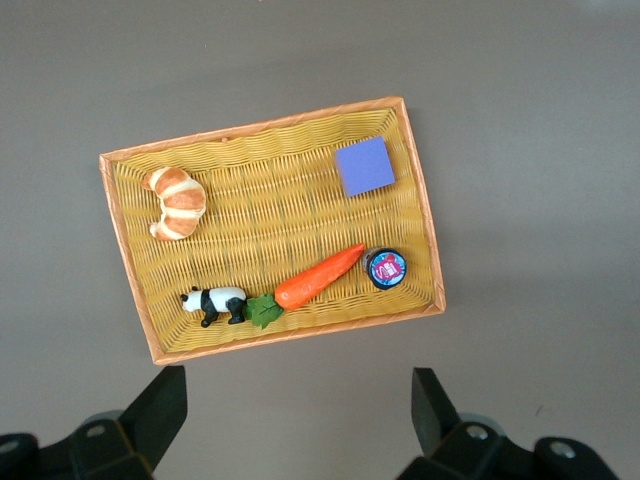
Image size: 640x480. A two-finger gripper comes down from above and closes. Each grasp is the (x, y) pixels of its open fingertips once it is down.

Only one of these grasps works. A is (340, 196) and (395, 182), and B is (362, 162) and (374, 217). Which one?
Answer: A

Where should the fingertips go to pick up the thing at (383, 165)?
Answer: [[332, 178], [392, 159]]

